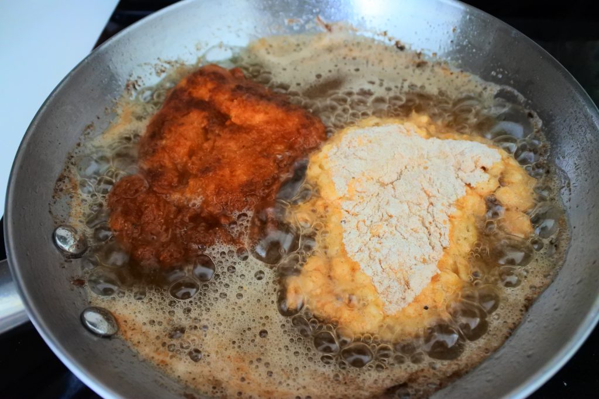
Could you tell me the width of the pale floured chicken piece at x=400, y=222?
9.8 cm.

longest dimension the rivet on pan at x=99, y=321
1.9 cm.

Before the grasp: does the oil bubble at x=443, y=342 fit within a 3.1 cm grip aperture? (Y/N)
Y.

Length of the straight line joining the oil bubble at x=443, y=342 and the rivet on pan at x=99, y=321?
16.0 cm.

